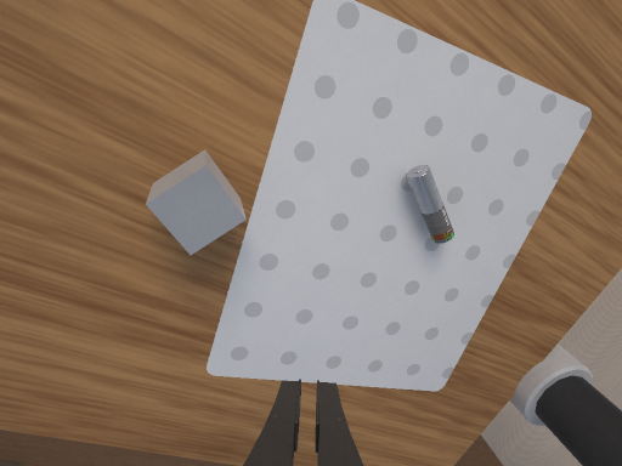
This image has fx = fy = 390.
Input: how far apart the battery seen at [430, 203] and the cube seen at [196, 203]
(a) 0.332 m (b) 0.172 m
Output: b
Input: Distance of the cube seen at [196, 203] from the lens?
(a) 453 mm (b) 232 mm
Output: b
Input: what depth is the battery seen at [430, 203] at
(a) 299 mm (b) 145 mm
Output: a
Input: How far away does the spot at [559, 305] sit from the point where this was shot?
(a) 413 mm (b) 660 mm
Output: a
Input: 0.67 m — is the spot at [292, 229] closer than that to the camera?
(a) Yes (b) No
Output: a
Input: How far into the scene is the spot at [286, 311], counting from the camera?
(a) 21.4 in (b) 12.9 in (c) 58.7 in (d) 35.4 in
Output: b
